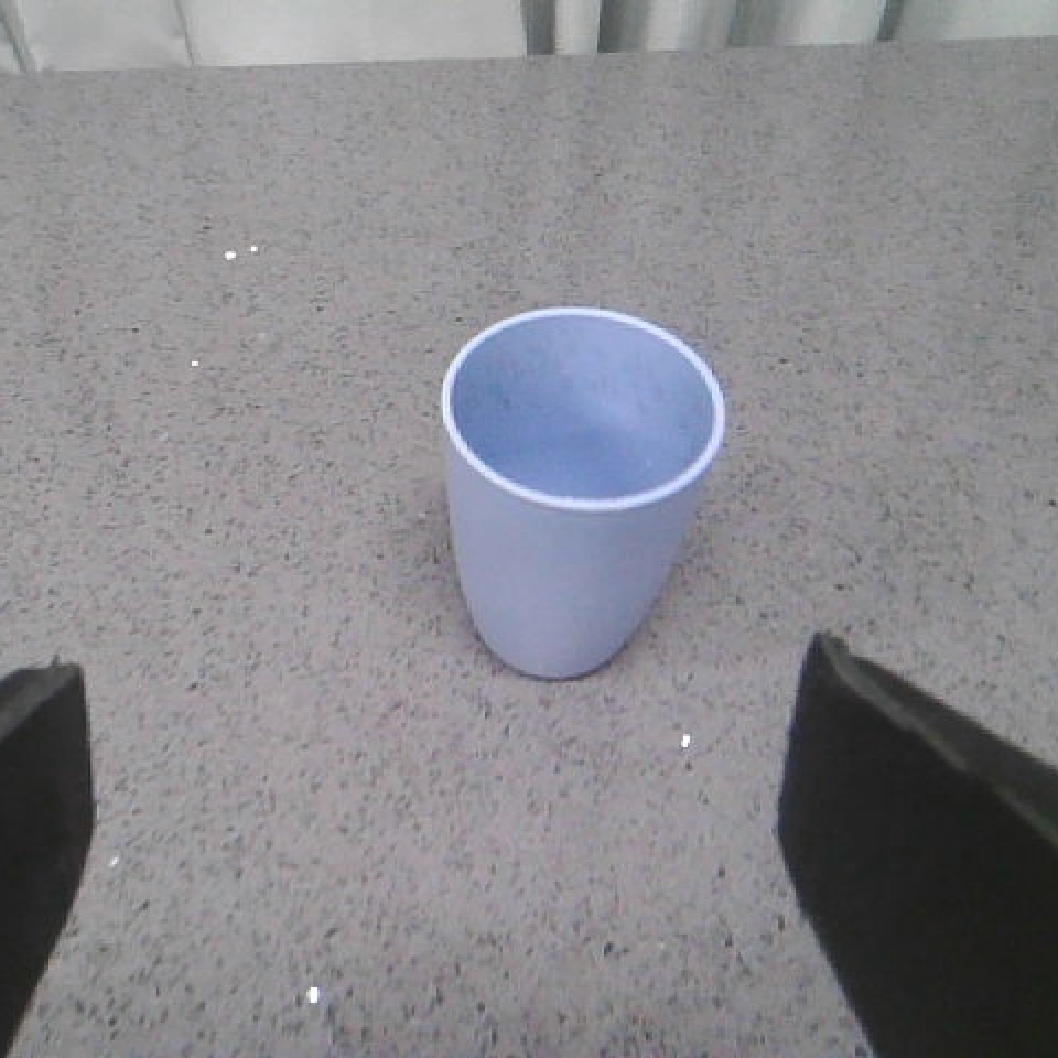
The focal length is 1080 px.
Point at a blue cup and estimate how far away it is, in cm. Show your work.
Pixel: (580, 413)
Endpoints: (583, 309), (583, 673)
Size in pixels = 673 − 309 = 364 px
True size ≈ 11.7 cm
Distance = focal length × true size / size in pixels = 1080 × 11.7 / 364 = 34.7 cm
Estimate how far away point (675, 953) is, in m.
0.303
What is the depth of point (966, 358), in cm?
46.6
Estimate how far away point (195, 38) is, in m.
0.610
